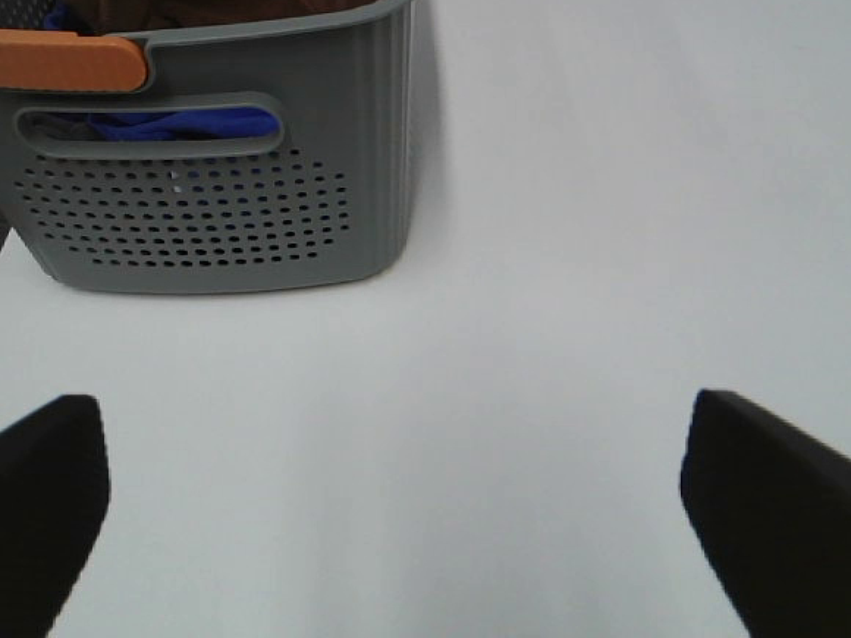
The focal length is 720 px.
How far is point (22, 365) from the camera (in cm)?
42.1
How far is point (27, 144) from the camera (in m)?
0.343
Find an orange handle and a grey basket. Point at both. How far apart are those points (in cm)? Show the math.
Orange handle: at (22, 59), depth ~ 29.9 cm
Grey basket: at (297, 209), depth ~ 38.7 cm
Gap in the image plane ~ 11.4 cm
Depth gap = 38.7 - 29.9 = 8.8 cm
Distance = sqrt(gap in the image plane**2 + depth gap**2) = sqrt(11.4**2 + 8.8**2) = 14.4 cm
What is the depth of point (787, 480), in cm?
9.4
